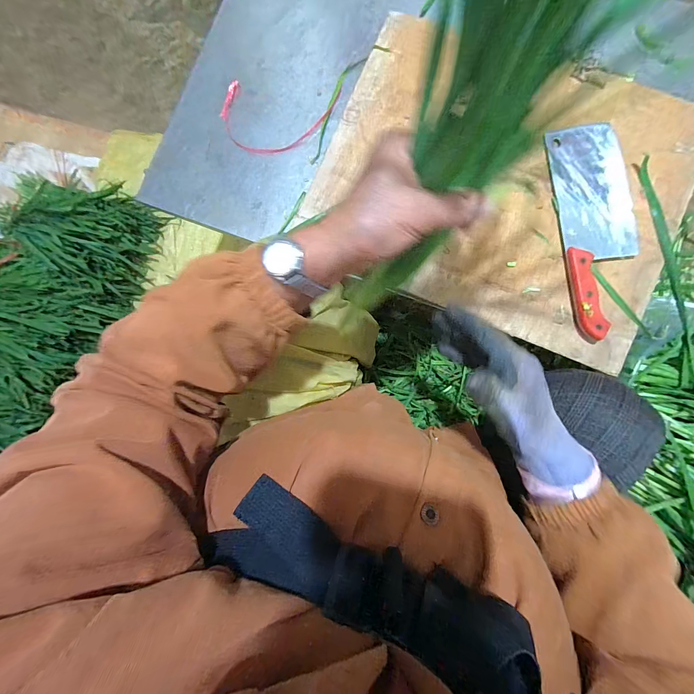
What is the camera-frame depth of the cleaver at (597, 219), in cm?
44.7
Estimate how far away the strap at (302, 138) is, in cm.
52.4
